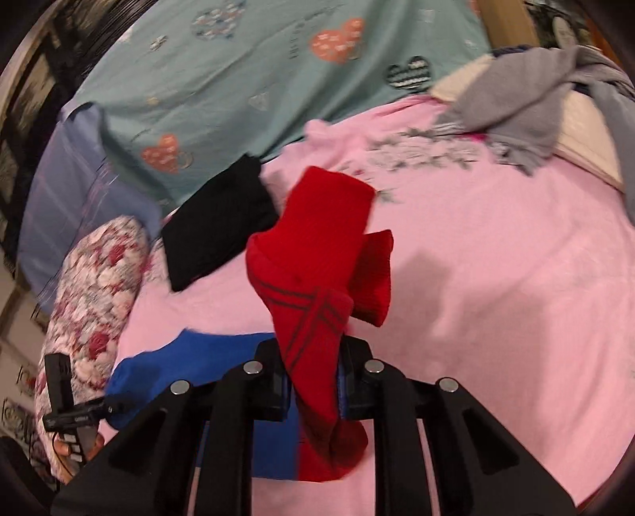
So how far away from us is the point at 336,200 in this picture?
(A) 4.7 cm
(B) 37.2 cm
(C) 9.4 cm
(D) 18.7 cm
C
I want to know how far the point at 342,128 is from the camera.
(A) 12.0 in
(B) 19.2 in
B
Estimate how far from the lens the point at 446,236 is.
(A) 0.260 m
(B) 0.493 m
A
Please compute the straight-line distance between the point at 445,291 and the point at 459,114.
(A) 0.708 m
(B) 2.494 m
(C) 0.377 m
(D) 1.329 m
C
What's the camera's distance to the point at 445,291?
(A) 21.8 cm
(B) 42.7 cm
A
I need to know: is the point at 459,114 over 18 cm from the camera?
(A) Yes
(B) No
A
